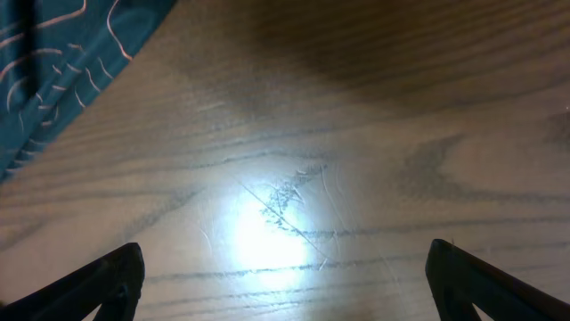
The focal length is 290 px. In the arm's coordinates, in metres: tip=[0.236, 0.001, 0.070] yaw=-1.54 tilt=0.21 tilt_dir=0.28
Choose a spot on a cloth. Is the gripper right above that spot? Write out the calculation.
Cloth: pixel (72, 40)
Spot straight below the gripper: (290, 184)
Offset right in the picture: about -0.124 m
Offset up in the picture: about 0.085 m
Picture right, in the arm's axes = (cos(yaw), sin(yaw)) = (cos(-1.54), sin(-1.54)) = (0.031, -1.000)
Picture up, in the arm's axes = (-sin(yaw), cos(yaw)) = (1.000, 0.031)
Move = offset right * picture right + offset up * picture up = -0.124 * (0.031, -1.000) + 0.085 * (1.000, 0.031) = (0.081, 0.127) m
Target = tip + move = (0.236, 0.001) + (0.081, 0.127) = (0.317, 0.128) m
Distance to move = sqrt(0.081^2 + 0.127^2) = 0.151 m
Lined up (within 0.02 m)? 0.151 >= 0.02, so no
